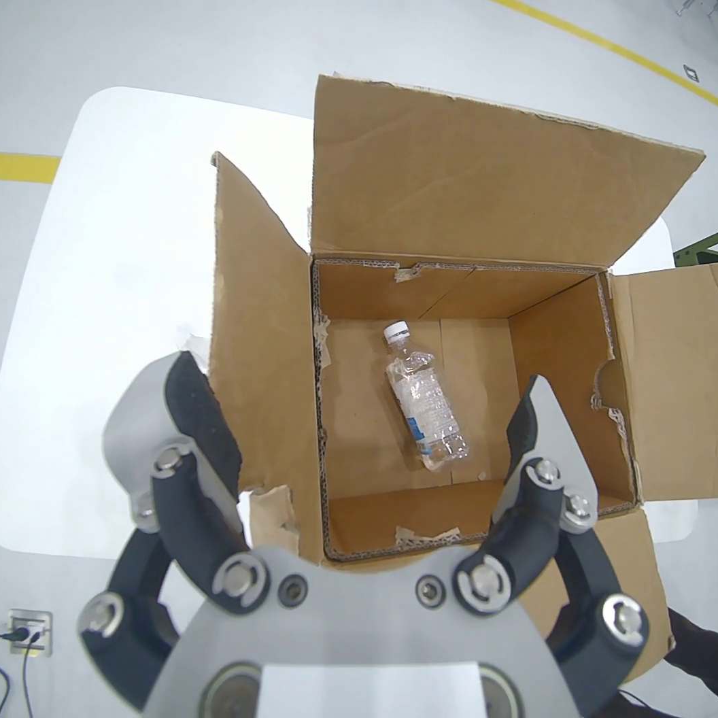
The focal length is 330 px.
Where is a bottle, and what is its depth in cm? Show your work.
Pixel: (425, 408)
Endpoints: (394, 322), (447, 463)
Span in the image = sqrt((447 - 394)^2 + (463 - 322)^2) = 151 px
Real span: about 18.0 cm
Depth = focal length * real span / span in the image = 330 * 18.0 / 151 = 39.3 cm
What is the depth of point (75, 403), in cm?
34.2
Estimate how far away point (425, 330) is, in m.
0.446
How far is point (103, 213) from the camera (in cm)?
38.0
